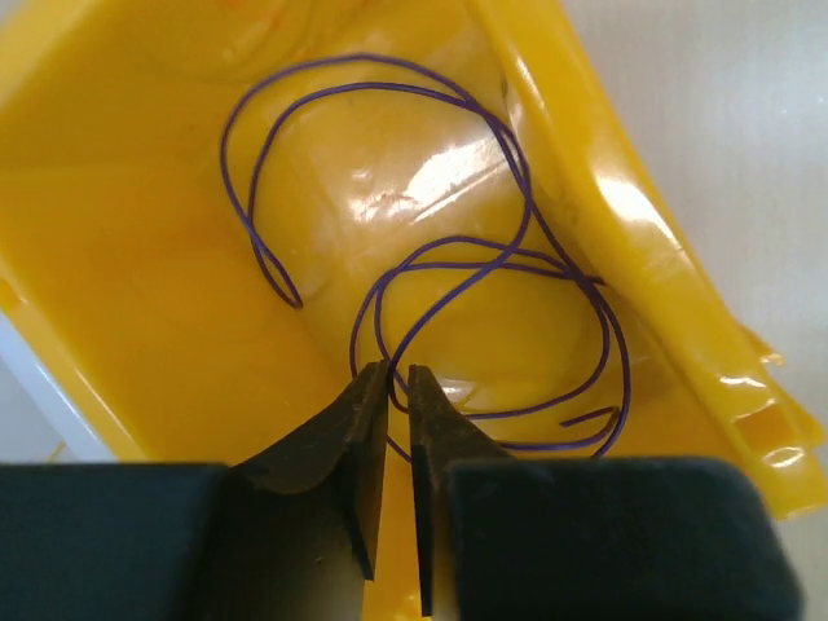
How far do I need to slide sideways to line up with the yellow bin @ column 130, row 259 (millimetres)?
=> Left 68 millimetres
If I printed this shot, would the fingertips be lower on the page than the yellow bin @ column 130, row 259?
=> Yes
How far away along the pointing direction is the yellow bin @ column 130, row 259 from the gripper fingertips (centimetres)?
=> 1.2 centimetres
